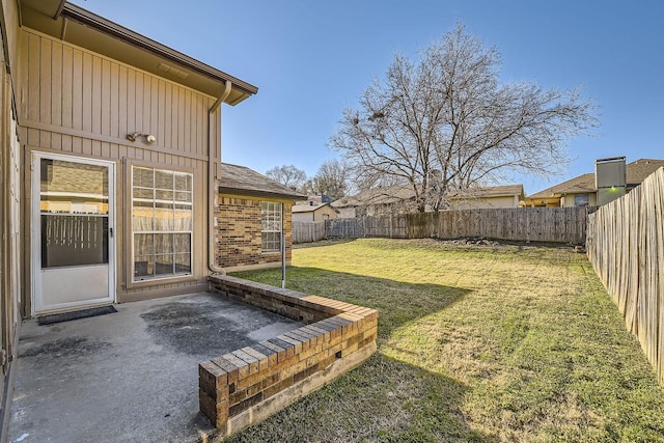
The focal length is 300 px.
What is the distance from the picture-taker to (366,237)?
744 inches

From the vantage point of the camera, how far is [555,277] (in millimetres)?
7383

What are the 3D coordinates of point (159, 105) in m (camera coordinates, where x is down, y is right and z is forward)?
(-1.98, -2.95, 5.06)

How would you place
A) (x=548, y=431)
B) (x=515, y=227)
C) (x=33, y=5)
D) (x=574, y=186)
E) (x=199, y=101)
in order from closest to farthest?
(x=548, y=431), (x=33, y=5), (x=199, y=101), (x=515, y=227), (x=574, y=186)

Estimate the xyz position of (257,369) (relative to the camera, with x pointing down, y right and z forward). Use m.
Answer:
(1.02, -0.51, 2.03)

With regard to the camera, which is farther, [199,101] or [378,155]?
[378,155]

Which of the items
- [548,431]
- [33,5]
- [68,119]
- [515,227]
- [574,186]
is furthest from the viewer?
[574,186]

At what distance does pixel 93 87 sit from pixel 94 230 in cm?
212

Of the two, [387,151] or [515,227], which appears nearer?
[515,227]

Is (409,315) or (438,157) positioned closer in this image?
(409,315)

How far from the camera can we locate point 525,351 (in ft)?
10.8

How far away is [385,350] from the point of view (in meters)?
3.28

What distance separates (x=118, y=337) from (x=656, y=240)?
5.64 m

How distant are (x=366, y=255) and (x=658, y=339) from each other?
399 inches

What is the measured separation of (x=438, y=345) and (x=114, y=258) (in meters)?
4.74

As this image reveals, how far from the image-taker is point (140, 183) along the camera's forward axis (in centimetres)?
486

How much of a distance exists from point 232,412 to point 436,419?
143cm

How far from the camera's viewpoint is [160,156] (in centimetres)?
504

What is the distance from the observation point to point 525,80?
1355cm

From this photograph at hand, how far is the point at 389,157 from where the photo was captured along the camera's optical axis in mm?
15969

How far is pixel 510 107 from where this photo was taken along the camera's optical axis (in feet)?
45.0

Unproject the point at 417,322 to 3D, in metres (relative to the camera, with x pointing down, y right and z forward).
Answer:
(1.44, 1.23, 4.24)

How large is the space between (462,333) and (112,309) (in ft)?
15.9
